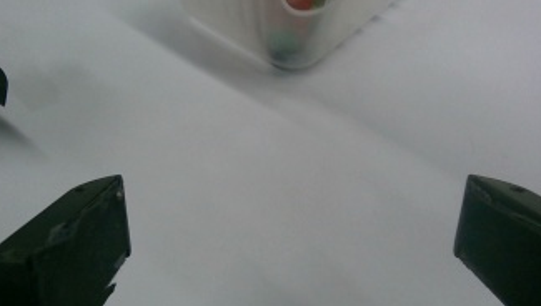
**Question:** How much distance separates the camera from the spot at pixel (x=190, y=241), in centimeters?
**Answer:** Roughly 18.1 centimeters from the viewpoint.

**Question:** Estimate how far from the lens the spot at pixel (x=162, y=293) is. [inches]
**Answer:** That's 6.5 inches.

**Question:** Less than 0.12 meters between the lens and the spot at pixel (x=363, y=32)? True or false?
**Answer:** false

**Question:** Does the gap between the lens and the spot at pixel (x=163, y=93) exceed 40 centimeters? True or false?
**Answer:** false

